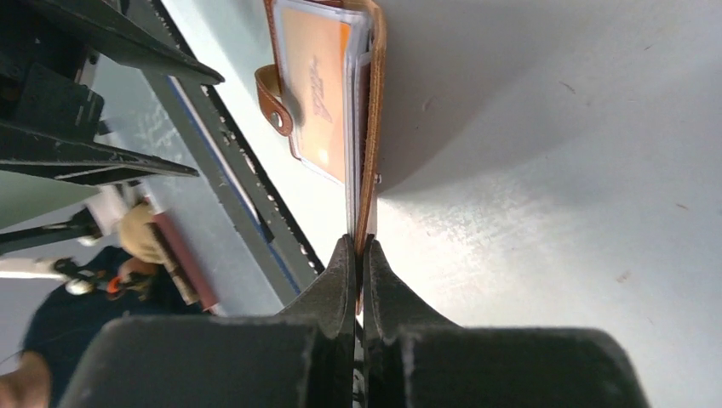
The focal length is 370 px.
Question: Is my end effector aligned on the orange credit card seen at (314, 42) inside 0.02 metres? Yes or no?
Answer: No

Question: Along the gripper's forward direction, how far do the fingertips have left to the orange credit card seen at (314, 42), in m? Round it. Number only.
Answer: 0.09

